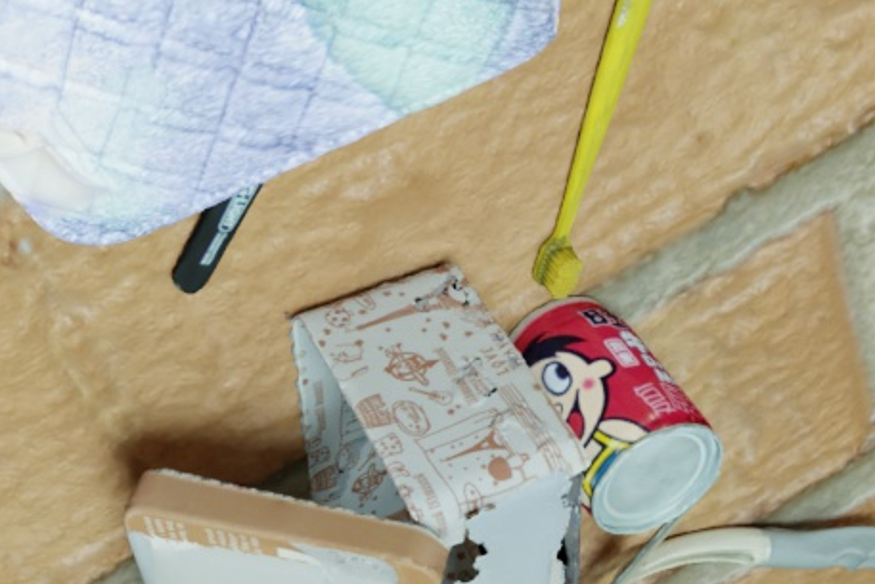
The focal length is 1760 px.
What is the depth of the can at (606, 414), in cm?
79.4
